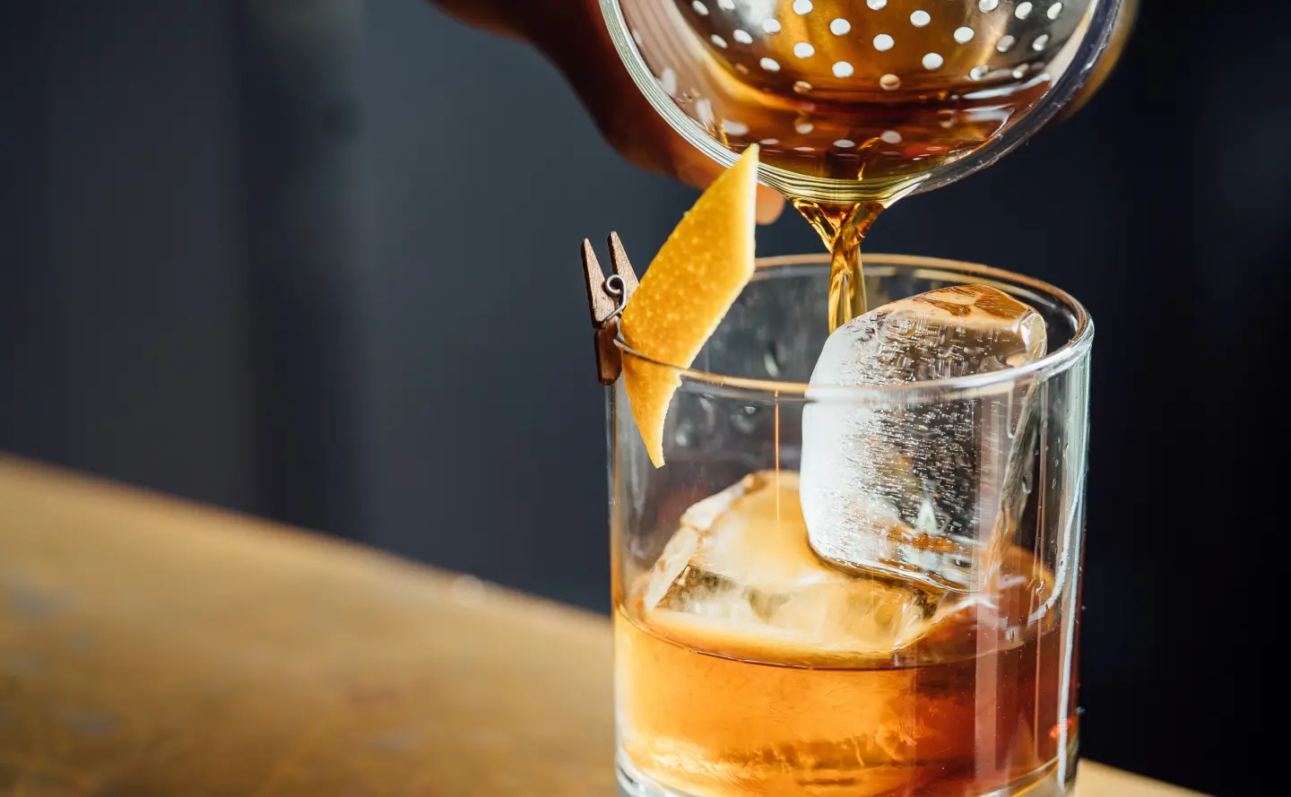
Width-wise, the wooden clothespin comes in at 0.7 cm.
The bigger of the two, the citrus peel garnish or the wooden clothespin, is the citrus peel garnish.
